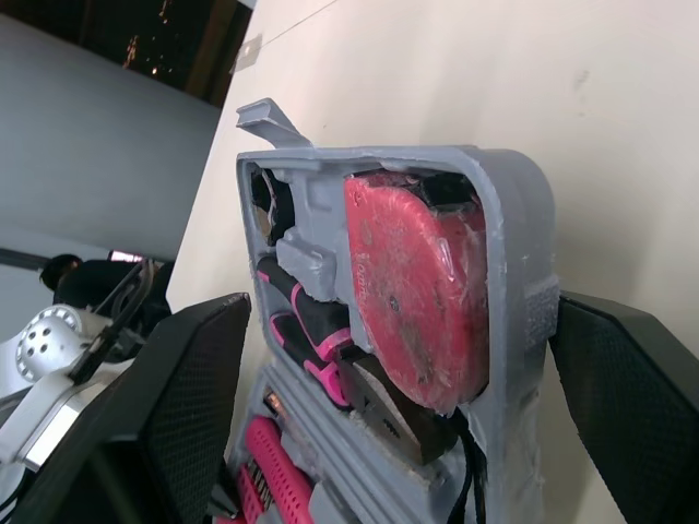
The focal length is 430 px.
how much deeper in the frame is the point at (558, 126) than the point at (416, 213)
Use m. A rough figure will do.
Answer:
0.06 m.
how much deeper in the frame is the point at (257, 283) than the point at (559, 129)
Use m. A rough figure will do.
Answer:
0.08 m.
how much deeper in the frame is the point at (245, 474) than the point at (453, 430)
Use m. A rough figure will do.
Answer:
0.14 m.
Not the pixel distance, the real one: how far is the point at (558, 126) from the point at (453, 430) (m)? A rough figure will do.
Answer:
0.11 m.
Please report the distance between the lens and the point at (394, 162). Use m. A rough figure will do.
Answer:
0.10 m.
